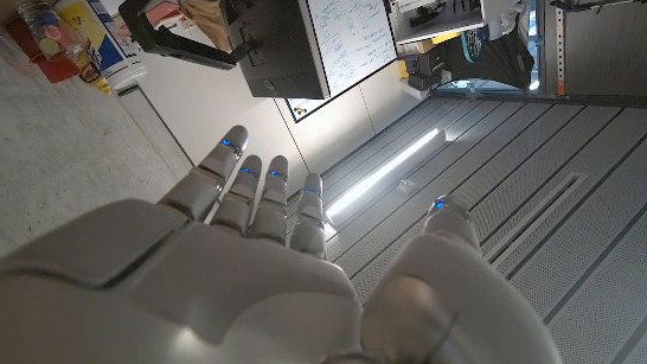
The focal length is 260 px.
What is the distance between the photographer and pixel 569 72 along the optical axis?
196.7 centimetres

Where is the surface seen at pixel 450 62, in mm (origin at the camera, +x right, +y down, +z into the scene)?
(1246, -1086, 2562)

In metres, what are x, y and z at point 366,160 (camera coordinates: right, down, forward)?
(0.437, -0.203, 2.659)

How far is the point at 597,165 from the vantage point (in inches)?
61.41

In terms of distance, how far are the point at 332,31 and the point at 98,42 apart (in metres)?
1.811

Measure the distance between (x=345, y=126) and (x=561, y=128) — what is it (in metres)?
1.730

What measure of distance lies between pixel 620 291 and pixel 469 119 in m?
1.690

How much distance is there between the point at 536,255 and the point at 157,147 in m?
2.089

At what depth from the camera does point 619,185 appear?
1.421 meters

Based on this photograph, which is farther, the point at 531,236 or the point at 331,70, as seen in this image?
the point at 331,70

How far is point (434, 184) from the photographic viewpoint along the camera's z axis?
2002 mm

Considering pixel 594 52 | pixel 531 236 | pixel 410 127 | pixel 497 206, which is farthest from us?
pixel 410 127

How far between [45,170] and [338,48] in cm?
210.0

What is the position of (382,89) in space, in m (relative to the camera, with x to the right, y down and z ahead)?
(0.638, -0.934, 2.847)

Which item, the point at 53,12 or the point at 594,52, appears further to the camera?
the point at 594,52

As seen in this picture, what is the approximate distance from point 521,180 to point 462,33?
1.195 m

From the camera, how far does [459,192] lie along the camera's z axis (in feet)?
6.064

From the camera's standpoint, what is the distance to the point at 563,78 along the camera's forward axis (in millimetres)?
2017

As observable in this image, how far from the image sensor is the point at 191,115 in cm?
211.1

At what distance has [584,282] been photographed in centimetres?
116.0

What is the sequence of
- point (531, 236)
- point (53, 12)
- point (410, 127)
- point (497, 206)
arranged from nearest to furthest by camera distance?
point (53, 12) < point (531, 236) < point (497, 206) < point (410, 127)

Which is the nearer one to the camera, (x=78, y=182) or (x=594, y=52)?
(x=78, y=182)

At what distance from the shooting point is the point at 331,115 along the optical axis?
2.669m
